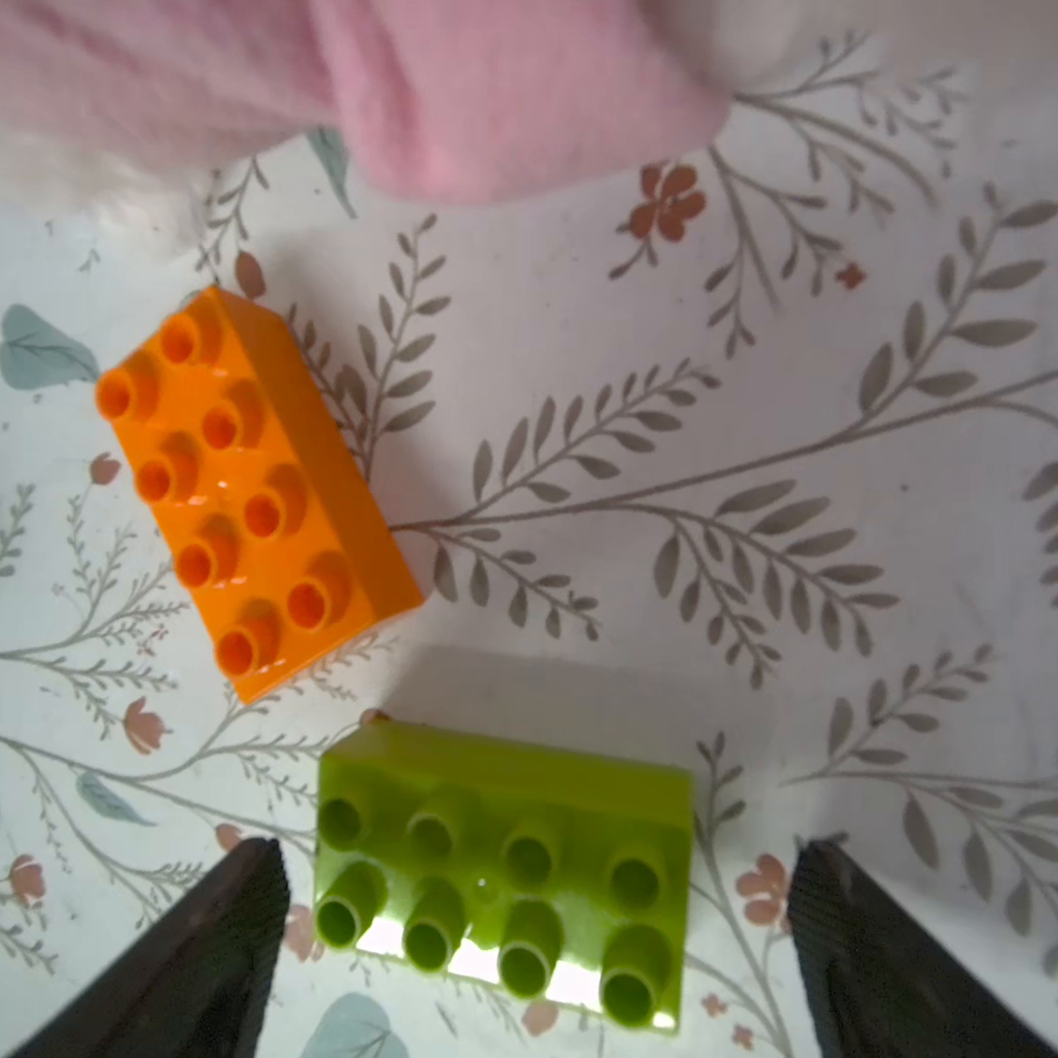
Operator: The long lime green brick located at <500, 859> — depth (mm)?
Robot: 98 mm
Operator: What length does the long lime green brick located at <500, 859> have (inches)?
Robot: 2.4 in
